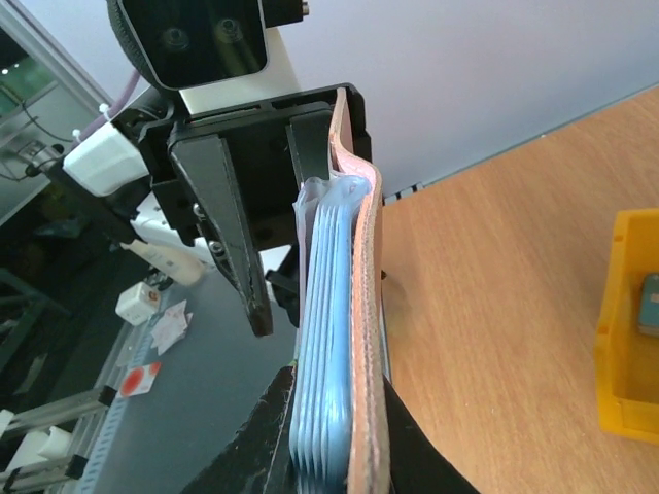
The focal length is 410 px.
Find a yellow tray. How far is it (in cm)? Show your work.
Pixel: (625, 354)
Endpoints: (626, 211), (626, 435)
Span in the image = 435 - 211 = 224 px
Actual span ~ 18.0 cm
Depth = focal length * actual span / span in the image = 410 * 18.0 / 224 = 32.9 cm
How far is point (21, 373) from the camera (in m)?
3.011
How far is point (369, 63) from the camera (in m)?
0.595
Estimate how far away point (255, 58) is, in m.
0.150
